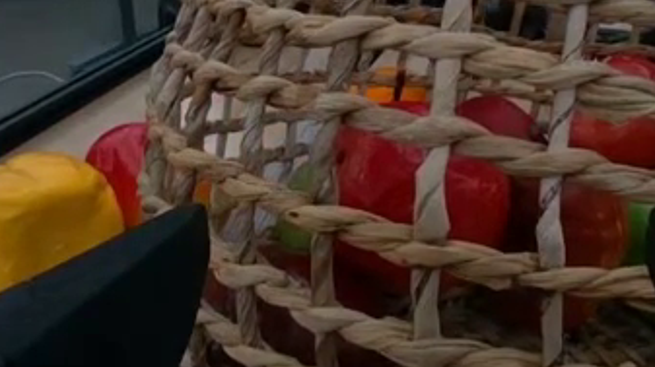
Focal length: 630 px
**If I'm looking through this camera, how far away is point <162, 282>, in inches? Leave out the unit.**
3.5

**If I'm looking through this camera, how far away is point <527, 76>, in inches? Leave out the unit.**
4.8

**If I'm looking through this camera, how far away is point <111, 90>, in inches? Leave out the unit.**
23.4

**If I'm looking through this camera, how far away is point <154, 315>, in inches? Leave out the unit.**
3.5

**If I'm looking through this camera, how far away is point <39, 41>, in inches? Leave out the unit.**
135.3

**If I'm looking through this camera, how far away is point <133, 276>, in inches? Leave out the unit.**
3.2

